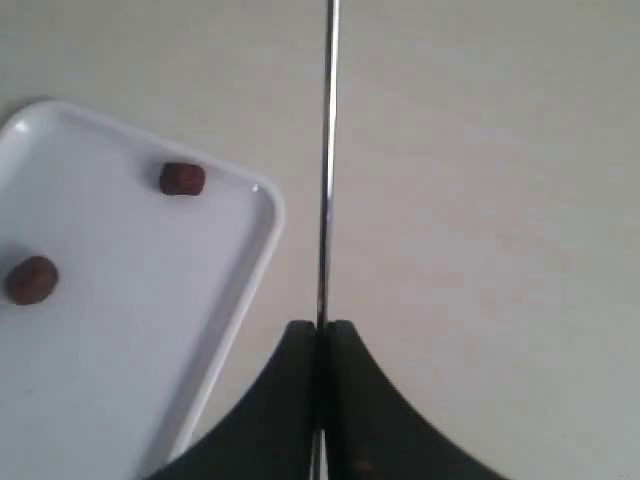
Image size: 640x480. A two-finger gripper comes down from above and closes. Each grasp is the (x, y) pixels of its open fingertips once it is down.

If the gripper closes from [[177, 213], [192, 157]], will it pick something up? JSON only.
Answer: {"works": true}

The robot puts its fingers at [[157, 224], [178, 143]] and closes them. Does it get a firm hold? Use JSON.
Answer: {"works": true}

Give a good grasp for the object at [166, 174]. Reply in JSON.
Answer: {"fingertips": [[180, 215], [190, 155]]}

